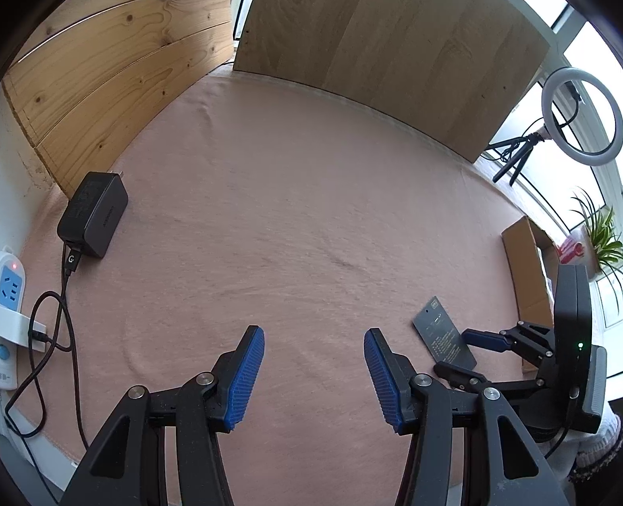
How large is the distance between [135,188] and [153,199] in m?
0.028

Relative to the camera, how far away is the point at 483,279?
0.904 ft

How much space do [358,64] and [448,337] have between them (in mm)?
446

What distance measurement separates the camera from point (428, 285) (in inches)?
9.37

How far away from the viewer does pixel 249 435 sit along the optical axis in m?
0.132

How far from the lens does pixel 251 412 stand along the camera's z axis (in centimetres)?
14.1

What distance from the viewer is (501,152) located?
0.460 meters

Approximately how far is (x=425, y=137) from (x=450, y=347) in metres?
0.399

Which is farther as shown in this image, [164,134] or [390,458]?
[164,134]

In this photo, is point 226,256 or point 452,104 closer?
point 226,256

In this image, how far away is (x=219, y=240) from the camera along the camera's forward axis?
0.635 ft

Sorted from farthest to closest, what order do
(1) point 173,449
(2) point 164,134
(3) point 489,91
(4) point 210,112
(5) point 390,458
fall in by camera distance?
1. (3) point 489,91
2. (4) point 210,112
3. (2) point 164,134
4. (5) point 390,458
5. (1) point 173,449

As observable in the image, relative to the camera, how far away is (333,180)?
0.867ft

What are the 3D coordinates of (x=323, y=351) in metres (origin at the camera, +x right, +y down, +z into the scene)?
(0.009, 0.075, 0.177)

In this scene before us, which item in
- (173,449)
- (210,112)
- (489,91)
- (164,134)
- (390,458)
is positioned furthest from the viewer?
(489,91)

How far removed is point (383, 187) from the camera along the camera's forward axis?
286 millimetres

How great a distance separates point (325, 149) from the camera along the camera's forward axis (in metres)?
0.289

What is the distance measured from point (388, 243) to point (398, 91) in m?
0.330

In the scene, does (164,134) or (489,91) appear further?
(489,91)

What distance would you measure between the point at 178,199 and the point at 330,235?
147mm

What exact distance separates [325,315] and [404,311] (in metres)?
0.080

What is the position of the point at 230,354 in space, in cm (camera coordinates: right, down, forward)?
(-3.3, 4.1, 9.0)

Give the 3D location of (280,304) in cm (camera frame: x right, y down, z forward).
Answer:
(-2.4, 4.0, 18.5)
